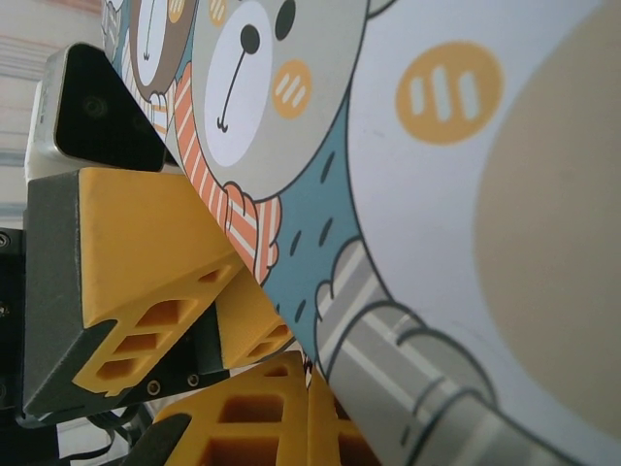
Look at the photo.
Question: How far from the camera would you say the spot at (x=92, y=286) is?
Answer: 2.9 inches.

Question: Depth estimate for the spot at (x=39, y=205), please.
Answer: 3.7 inches.

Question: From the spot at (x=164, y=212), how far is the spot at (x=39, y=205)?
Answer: 1.5 inches.

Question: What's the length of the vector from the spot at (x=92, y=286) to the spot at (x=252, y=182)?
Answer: 1.5 inches.

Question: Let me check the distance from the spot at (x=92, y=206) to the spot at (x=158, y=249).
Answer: 0.7 inches.

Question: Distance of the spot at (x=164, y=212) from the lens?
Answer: 3.2 inches.

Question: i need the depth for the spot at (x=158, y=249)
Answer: 3.1 inches.

